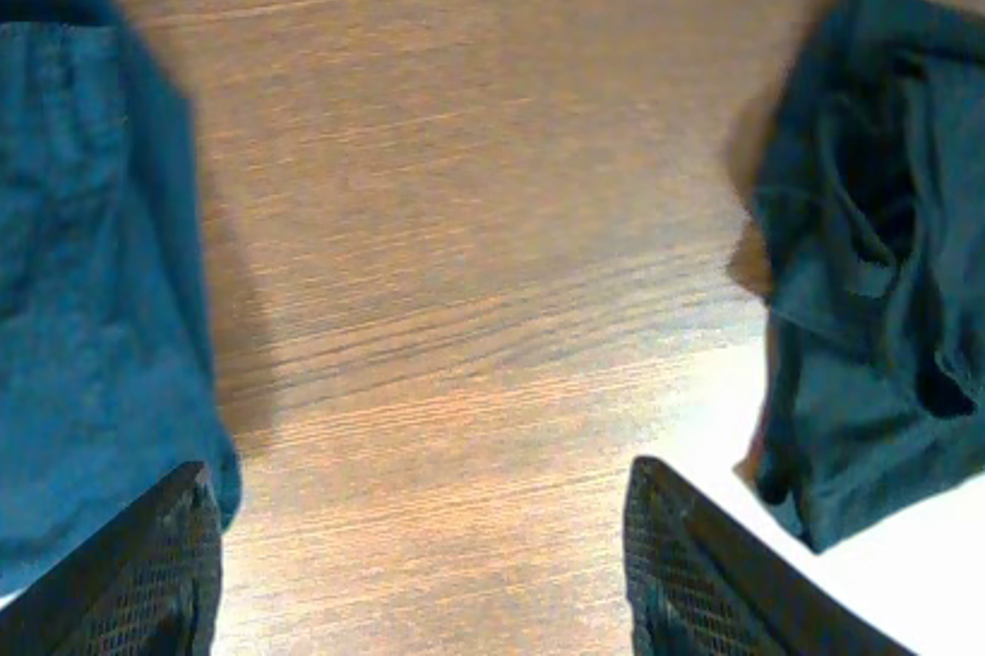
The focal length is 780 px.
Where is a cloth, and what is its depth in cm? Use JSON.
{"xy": [971, 200], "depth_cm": 32.2}
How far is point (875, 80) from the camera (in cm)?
32.5
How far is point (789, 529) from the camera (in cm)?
37.0
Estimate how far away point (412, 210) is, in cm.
33.6
